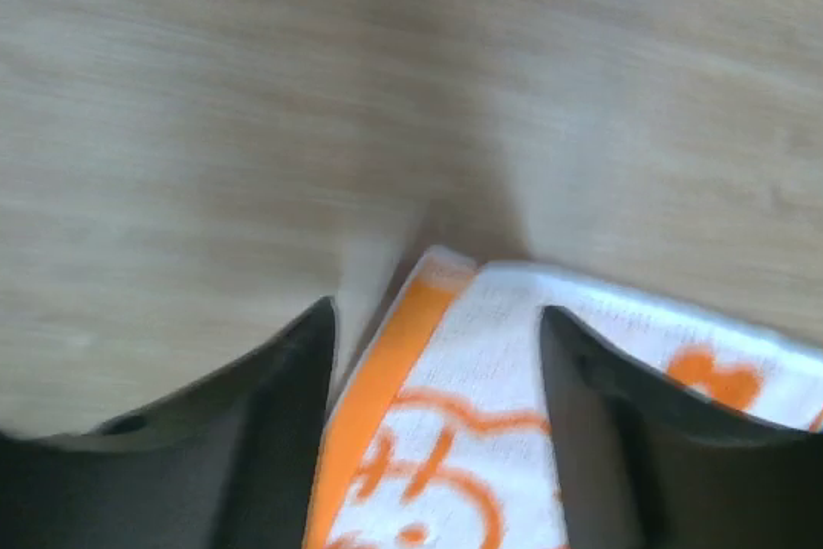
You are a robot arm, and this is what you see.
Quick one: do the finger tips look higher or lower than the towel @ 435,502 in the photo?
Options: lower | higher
higher

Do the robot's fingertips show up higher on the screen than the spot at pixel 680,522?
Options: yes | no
yes

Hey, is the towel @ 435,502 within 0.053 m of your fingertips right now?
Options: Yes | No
No

